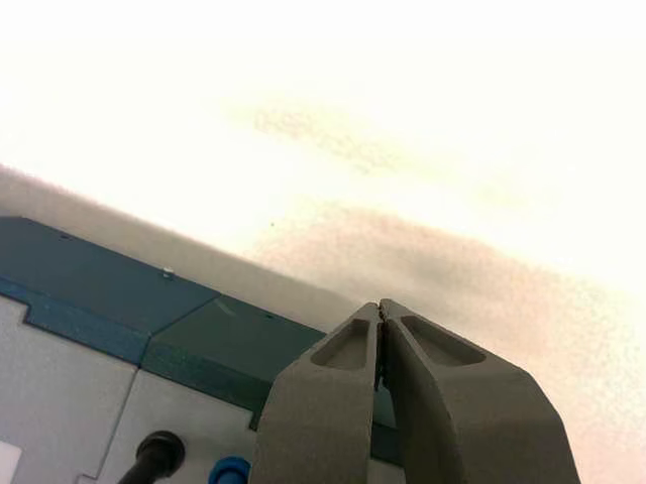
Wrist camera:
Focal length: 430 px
Give the depth of the black plug near (156, 453) relative to the camera.
Options: 20.9 centimetres | 12.9 centimetres | 7.9 centimetres | 33.9 centimetres
12.9 centimetres
What depth would a depth sensor at the camera report for pixel (342, 343)?
Options: 10.0 centimetres | 1.2 centimetres | 2.4 centimetres | 4.9 centimetres
10.0 centimetres
How far does pixel (414, 330) lie from the point of view of this shot?
Options: 18.7 centimetres | 10.9 centimetres
10.9 centimetres
From the camera's point of view, is pixel (584, 415) or pixel (283, 355) farther away?
Options: pixel (584, 415) | pixel (283, 355)
pixel (584, 415)
Pixel (418, 388) is less than 20 centimetres from camera, true?
Options: Yes | No
Yes
If you measured straight from pixel (414, 330) to pixel (418, 388) with a ruler, what would you get in centimeters?
2.0 centimetres
Work out how far pixel (11, 261) is from the camera's viewpoint.
Options: 14.8 centimetres | 9.7 centimetres | 6.4 centimetres | 4.2 centimetres
14.8 centimetres
Pixel (204, 418): more than 30 centimetres from the lens or not?
Options: Yes | No
No
